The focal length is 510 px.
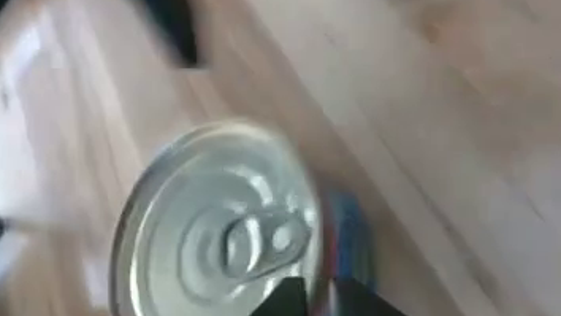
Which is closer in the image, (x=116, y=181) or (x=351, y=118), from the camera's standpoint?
(x=351, y=118)

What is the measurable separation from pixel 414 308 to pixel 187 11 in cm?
10.9

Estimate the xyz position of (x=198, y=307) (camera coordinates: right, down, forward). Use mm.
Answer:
(-24, 45, 150)

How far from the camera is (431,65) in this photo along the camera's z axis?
7.15 inches

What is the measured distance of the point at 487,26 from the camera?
6.87 inches

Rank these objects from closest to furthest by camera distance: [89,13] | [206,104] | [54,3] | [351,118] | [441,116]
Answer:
[441,116]
[351,118]
[206,104]
[89,13]
[54,3]

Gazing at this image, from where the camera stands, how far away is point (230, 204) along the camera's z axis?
6.24 inches

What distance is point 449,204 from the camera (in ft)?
0.529

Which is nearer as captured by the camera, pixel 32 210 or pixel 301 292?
pixel 301 292

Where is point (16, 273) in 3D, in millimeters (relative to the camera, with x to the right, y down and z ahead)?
(-154, 67, 291)

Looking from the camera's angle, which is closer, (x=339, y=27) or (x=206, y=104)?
(x=339, y=27)

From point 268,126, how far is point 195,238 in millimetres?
70

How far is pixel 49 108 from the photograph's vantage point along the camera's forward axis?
327mm

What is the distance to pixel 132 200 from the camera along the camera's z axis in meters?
0.175

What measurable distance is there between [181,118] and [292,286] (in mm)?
167

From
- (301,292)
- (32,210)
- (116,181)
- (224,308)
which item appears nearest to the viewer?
(301,292)

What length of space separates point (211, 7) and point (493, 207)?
173 mm

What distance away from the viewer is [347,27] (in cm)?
20.9

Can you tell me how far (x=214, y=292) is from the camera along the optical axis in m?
0.150

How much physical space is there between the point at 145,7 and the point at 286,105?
0.092m

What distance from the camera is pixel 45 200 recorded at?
297mm

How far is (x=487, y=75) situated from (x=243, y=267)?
0.325 feet

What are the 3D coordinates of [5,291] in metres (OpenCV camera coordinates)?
(-0.162, 0.078, 0.292)
